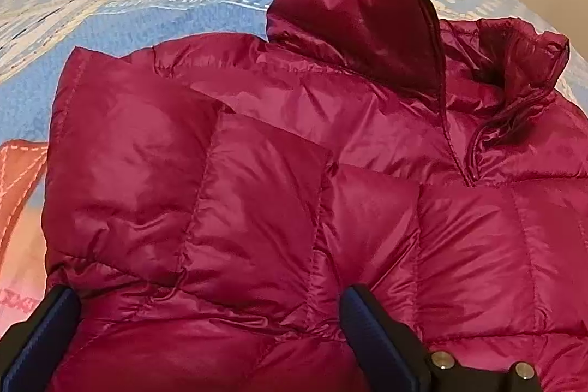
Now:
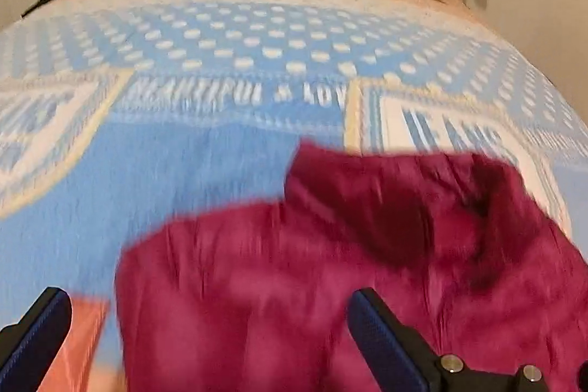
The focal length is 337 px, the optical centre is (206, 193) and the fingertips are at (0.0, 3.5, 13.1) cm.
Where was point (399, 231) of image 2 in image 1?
[398, 38]
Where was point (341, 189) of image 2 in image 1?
[325, 1]
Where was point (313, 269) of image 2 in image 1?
[296, 79]
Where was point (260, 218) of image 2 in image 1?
[234, 44]
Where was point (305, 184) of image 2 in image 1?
[288, 18]
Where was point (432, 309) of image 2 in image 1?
[458, 149]
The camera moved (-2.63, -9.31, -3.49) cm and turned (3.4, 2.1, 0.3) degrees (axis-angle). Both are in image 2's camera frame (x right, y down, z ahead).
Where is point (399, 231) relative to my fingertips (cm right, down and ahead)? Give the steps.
Match in image 1: (398, 38)
Lens distortion: too large to triangulate
Estimated depth: about 17.8 cm
Right of the camera: about 11.6 cm
Down from the camera: about 2.3 cm
From the fingertips = (right, down, depth) - fingertips = (11.6, 2.3, 17.8) - (0.0, 3.5, 13.1) = (11.6, -1.2, 4.7) cm
Would closing now pinch that exact spot? no
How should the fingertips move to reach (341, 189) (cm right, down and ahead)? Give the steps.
Match in image 1: (325, 1)
Lens distortion: too large to triangulate
Estimated depth: about 20.1 cm
Right of the camera: about 8.5 cm
Down from the camera: about -0.3 cm
From the fingertips = (right, down, depth) - fingertips = (8.5, -0.3, 20.1) - (0.0, 3.5, 13.1) = (8.5, -3.8, 7.0) cm
Would closing now pinch that exact spot? no
